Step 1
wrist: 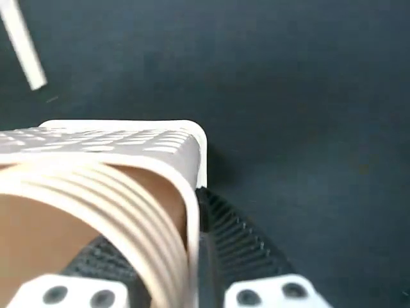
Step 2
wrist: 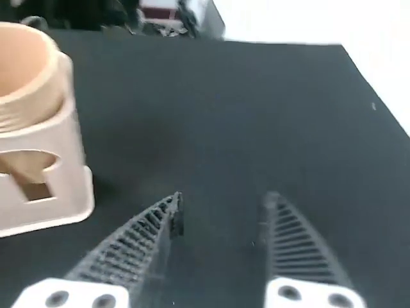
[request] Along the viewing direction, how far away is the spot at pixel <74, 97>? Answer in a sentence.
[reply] The camera sees the spot at pixel <74, 97> at a depth of 363 millimetres.
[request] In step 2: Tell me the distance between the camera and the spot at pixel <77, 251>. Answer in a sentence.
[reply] Along the camera's viewing axis, the spot at pixel <77, 251> is 273 millimetres out.
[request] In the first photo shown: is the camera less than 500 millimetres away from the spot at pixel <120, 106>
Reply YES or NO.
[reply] YES
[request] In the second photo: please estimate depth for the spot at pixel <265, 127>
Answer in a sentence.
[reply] Seen from the camera, the spot at pixel <265, 127> lies at a depth of 393 millimetres.
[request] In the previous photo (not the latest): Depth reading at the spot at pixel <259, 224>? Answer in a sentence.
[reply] The distance from the camera to the spot at pixel <259, 224> is 252 millimetres.
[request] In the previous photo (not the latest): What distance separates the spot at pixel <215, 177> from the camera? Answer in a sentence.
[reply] The spot at pixel <215, 177> appears at a camera distance of 243 millimetres.
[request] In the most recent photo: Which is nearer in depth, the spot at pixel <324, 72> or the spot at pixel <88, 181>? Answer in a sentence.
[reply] The spot at pixel <324, 72> and the spot at pixel <88, 181> differ in depth, and the closer of them is the spot at pixel <88, 181>.
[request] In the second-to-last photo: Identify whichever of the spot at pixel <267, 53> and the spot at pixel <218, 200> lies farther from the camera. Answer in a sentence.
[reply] Comparing the spot at pixel <267, 53> with the spot at pixel <218, 200>, the object at greater depth is the spot at pixel <267, 53>.
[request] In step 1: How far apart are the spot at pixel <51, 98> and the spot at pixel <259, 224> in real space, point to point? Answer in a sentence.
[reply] The distance separating the spot at pixel <51, 98> and the spot at pixel <259, 224> is roughly 201 millimetres.
